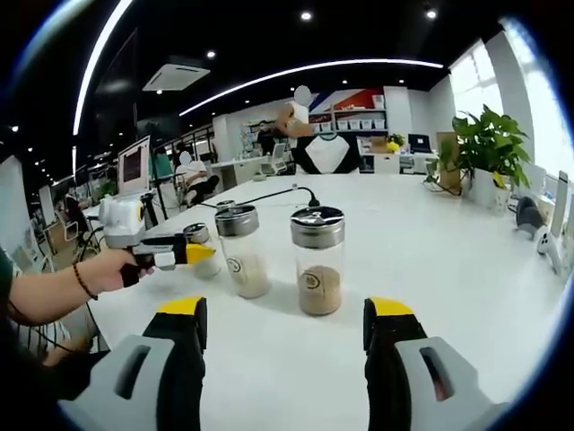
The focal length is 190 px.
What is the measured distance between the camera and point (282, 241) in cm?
39.0

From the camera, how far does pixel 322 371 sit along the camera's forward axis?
0.132 m

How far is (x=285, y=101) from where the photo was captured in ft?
15.422

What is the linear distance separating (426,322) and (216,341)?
0.247 metres

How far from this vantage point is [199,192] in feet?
7.370

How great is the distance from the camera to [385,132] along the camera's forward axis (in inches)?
149.71

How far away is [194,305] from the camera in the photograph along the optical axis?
0.293 ft

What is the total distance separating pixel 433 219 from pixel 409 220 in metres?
0.076

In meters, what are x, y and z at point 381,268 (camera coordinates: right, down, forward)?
(0.152, 0.083, 0.261)

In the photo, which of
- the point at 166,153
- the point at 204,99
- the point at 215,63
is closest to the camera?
the point at 166,153

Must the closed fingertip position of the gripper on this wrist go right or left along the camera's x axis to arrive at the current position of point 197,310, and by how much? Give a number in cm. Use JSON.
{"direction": "left", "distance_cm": 6.0}

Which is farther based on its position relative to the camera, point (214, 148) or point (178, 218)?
point (214, 148)

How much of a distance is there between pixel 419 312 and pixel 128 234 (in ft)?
1.290

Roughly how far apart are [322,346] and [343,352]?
2.3 cm

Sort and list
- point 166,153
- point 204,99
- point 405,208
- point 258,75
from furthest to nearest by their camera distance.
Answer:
1. point 204,99
2. point 258,75
3. point 166,153
4. point 405,208

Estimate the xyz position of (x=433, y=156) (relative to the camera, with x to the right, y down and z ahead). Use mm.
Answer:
(2152, -859, 2009)

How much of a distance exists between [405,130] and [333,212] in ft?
16.300

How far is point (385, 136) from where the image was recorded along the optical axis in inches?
151.00

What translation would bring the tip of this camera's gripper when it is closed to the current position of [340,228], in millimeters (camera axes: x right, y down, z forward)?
(40, -44, 41)

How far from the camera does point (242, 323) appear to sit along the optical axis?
20.2 centimetres

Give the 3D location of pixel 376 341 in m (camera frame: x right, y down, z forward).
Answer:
(0.042, 0.057, 0.065)

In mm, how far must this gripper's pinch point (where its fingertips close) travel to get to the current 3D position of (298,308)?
111

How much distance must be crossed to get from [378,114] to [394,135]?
190.5 cm

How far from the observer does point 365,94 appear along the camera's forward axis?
3.855 meters

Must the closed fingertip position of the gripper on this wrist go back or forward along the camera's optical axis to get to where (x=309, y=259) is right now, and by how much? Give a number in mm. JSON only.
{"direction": "forward", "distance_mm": 48}

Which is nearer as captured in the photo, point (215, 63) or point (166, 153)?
point (166, 153)

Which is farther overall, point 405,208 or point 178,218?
point 178,218
